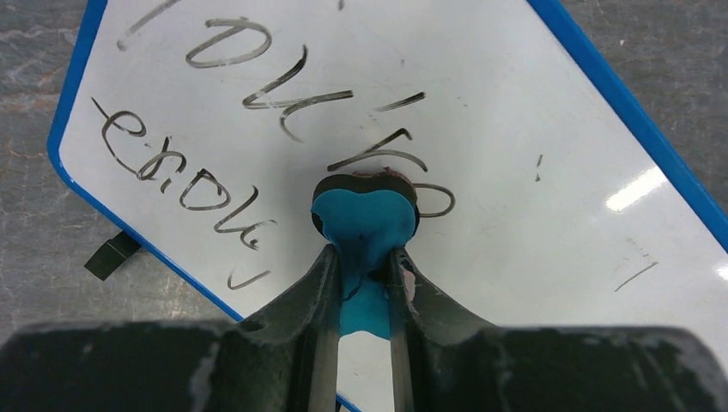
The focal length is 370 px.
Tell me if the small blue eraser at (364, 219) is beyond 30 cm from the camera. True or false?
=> False.
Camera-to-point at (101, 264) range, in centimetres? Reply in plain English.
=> 19.7 cm.
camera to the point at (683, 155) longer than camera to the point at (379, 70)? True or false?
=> True.
